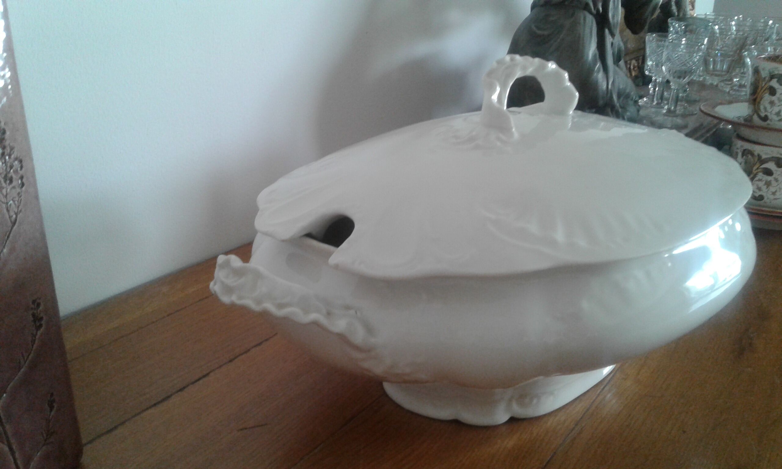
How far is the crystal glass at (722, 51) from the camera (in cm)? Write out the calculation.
Opposite edges: (731, 21), (715, 83)
True span ≈ 11.8 cm
Span in pixels = √((731 - 715)² + (83 - 21)²) = 64 px
Focal length ≈ 650 px
Distance from the camera = focal length × true span / span in pixels = 650 × 11.8 / 64 = 119.8 cm
